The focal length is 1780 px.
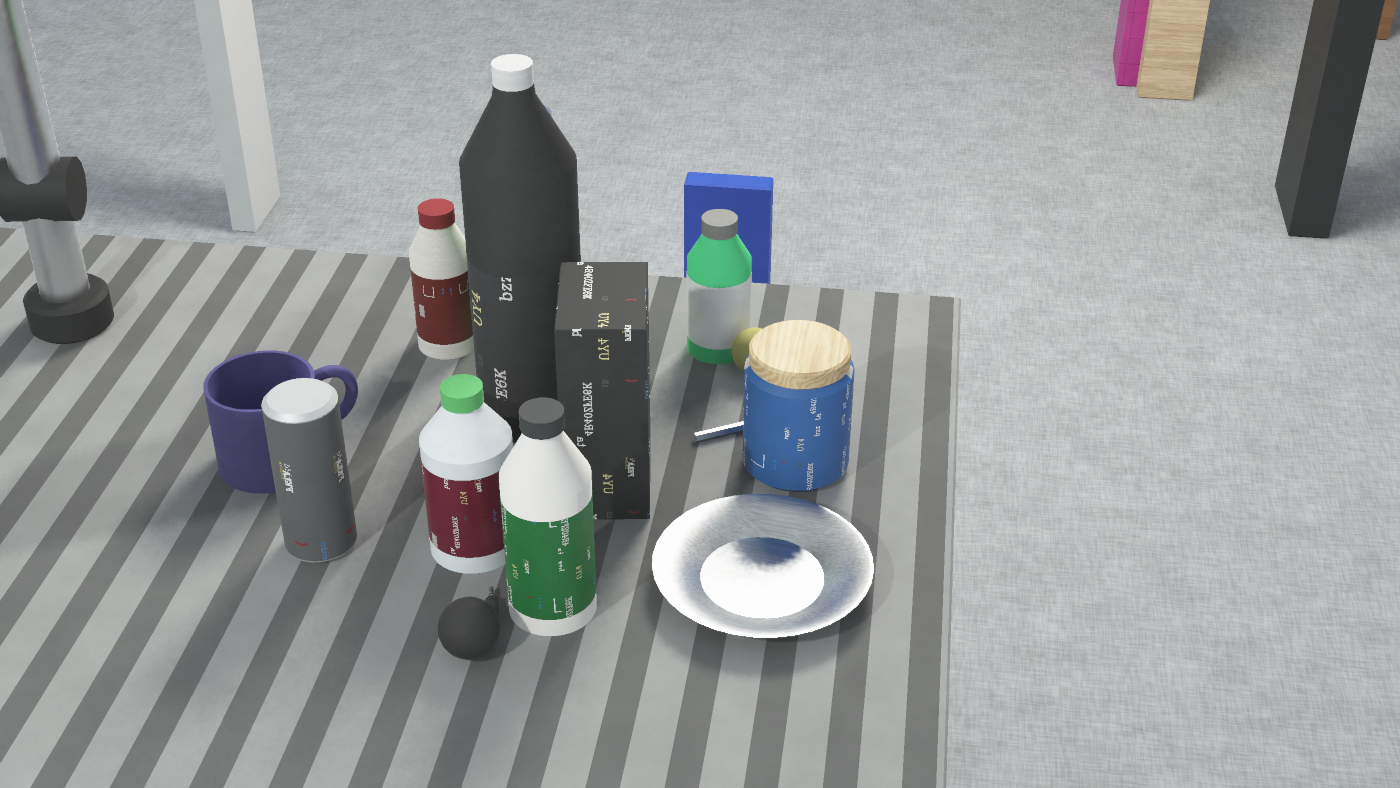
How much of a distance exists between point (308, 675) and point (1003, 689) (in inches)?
46.61

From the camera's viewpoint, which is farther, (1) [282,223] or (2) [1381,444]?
(1) [282,223]

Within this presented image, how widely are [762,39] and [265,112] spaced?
115.9 cm

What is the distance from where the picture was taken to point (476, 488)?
126.1cm

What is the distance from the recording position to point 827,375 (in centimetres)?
132.5

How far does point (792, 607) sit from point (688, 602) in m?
0.075

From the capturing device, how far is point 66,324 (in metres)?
1.538

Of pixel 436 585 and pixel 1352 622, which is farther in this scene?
pixel 1352 622

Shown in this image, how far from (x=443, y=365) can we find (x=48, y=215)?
34.9 cm

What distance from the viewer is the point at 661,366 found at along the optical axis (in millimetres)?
1527

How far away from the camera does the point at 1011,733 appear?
7.007 feet

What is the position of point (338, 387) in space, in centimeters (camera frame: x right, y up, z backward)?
(-30.4, 0.5, -150.0)

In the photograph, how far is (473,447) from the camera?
124.8 cm

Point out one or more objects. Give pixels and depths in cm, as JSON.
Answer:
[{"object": "can", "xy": [310, 469], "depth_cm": 126.0}]

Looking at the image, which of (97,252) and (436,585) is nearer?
(436,585)

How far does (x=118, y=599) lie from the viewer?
4.198 feet

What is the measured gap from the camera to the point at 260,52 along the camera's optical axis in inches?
147.33

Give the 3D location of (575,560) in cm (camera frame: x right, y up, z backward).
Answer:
(-8.5, -11.4, -121.9)
